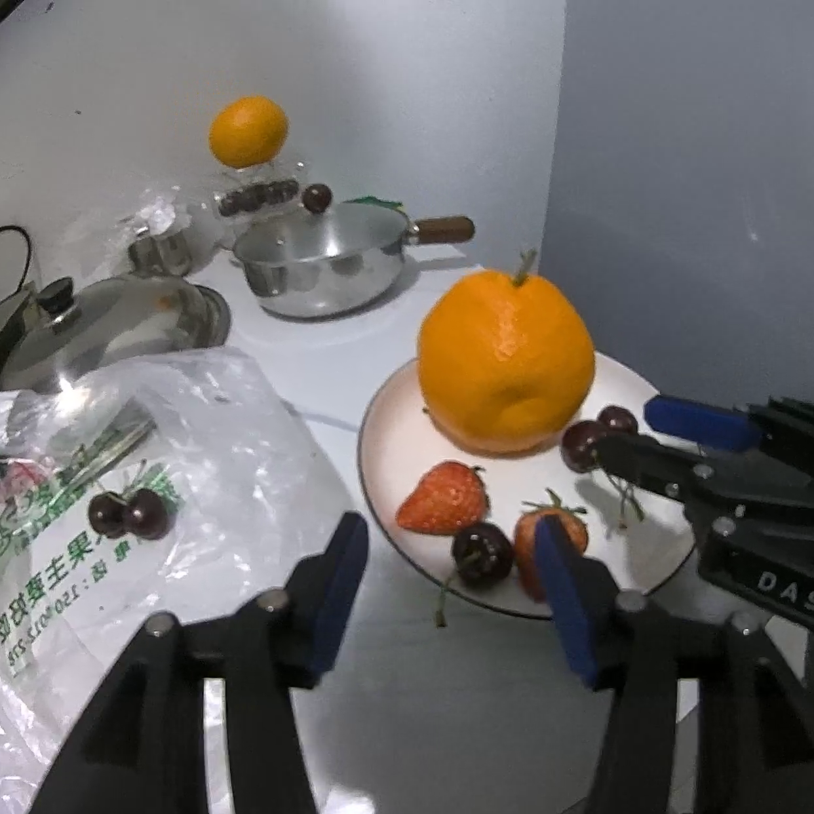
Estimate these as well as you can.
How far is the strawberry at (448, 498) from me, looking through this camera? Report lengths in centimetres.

Around 16.8 centimetres.

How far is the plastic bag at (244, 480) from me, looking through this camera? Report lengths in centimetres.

Around 15.4 centimetres.

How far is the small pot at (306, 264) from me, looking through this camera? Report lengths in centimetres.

Around 28.2 centimetres.

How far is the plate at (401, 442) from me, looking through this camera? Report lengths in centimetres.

Around 22.0 centimetres.

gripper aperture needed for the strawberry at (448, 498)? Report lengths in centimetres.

Around 3.4 centimetres.

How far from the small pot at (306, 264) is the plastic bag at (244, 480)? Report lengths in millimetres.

Around 197 millimetres.

